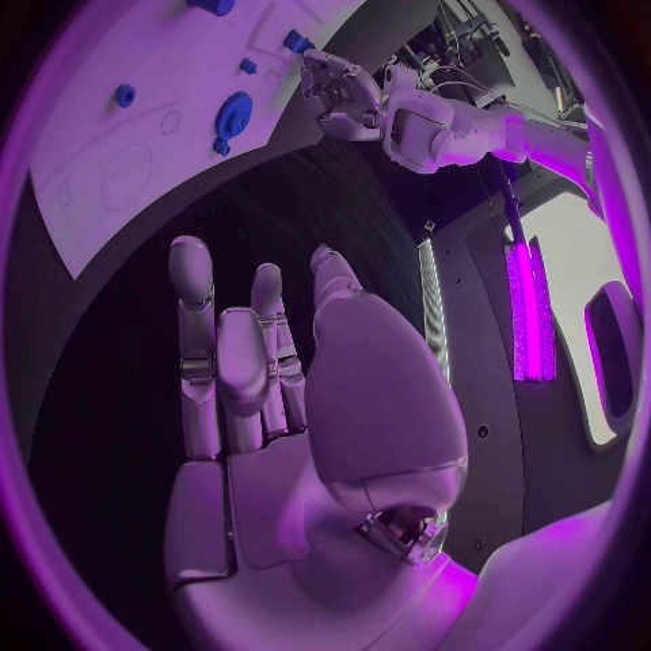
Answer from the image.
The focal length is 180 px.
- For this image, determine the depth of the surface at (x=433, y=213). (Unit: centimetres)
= 245.3
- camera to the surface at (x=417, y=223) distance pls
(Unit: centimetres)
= 258.0
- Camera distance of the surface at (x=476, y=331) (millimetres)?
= 1479
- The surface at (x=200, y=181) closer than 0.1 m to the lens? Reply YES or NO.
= NO
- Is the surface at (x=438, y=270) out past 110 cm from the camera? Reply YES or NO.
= YES
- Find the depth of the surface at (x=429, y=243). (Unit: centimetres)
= 259.9
